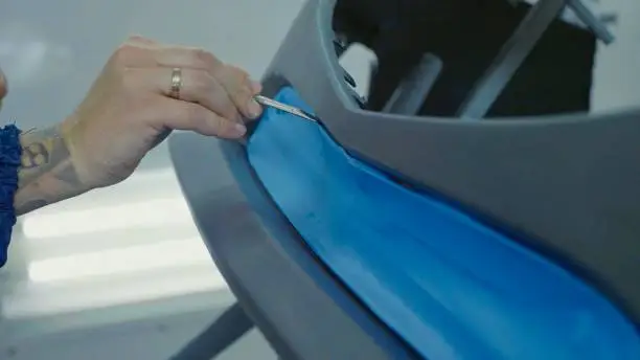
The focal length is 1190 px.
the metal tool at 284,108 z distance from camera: 84.7 centimeters
